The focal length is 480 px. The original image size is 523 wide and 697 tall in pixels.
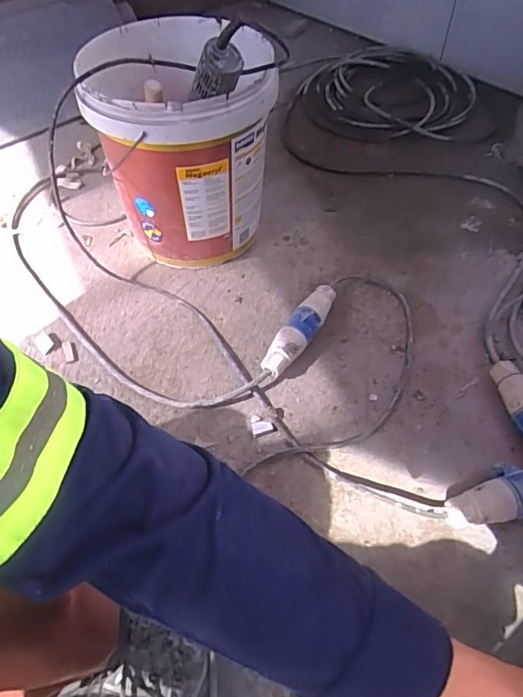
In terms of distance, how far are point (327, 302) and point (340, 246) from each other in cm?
18.5

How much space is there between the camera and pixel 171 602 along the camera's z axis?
10.36 inches

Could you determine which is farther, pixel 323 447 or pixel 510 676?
pixel 323 447

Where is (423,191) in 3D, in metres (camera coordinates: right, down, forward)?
(0.342, -0.333, 1.030)

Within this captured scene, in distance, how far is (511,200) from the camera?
1.014m

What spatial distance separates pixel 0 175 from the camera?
3.446 ft

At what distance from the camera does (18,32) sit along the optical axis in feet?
3.796

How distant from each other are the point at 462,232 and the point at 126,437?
2.872 ft

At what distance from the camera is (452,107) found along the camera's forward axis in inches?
48.56

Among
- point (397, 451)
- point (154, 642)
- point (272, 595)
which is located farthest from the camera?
point (397, 451)

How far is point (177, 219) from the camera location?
801 mm

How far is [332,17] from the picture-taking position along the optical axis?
1533mm

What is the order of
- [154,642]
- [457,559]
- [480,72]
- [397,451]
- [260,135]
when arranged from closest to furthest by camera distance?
[154,642], [457,559], [397,451], [260,135], [480,72]

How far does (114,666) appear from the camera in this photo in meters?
0.426

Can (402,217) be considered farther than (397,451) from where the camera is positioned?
Yes

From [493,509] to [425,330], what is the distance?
12.16 inches

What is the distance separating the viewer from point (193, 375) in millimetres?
760

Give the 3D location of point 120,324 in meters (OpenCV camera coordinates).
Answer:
(-0.241, -0.041, 0.818)

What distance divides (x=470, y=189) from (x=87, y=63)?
2.556 feet

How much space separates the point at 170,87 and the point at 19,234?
1.401 feet

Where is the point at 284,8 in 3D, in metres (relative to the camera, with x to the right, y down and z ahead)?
(0.076, -1.133, 1.595)

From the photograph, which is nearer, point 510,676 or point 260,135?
point 510,676

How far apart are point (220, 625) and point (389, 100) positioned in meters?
1.337
